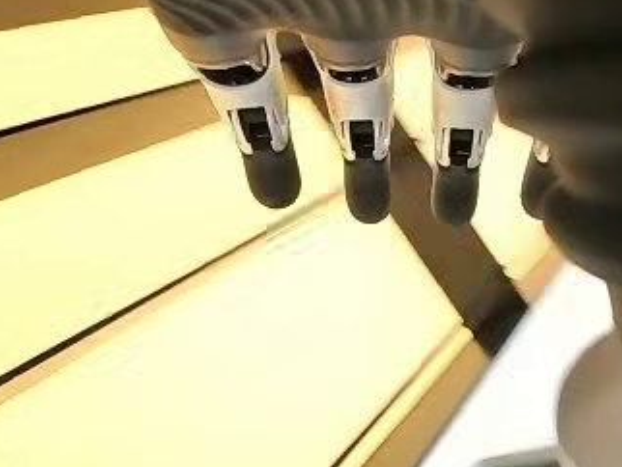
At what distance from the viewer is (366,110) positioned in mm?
155

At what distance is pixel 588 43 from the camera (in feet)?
0.179

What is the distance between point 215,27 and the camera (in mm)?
96

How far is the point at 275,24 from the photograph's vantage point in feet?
0.304

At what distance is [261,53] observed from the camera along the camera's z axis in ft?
0.382

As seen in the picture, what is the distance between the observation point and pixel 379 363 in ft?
3.184

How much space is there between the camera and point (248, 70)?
0.403ft

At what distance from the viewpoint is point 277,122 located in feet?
0.489
